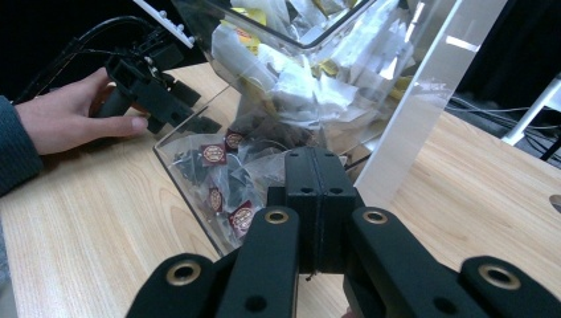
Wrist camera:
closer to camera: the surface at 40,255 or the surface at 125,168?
The surface at 40,255 is in front.
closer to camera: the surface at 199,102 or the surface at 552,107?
The surface at 199,102 is in front.
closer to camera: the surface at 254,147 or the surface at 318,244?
The surface at 318,244 is in front.
